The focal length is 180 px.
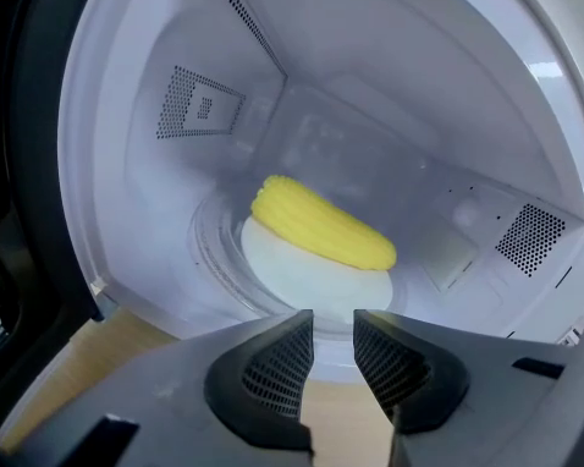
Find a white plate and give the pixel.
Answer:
(306,278)

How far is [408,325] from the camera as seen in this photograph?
0.206 ft

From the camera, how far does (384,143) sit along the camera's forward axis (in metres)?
0.25

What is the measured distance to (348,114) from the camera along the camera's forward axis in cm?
23.9

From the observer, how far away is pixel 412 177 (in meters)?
0.26

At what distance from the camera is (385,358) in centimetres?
6.7

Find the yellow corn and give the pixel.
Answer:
[320, 224]

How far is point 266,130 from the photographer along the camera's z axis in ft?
0.83

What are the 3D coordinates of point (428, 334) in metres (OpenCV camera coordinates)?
(0.049, 0.040, 0.053)

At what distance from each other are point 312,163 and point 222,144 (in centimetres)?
13.8

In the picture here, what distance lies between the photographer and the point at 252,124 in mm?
223

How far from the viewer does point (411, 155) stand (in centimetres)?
24.6

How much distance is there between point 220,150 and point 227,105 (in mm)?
50

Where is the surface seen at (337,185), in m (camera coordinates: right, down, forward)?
(0.073, -0.079, 0.285)
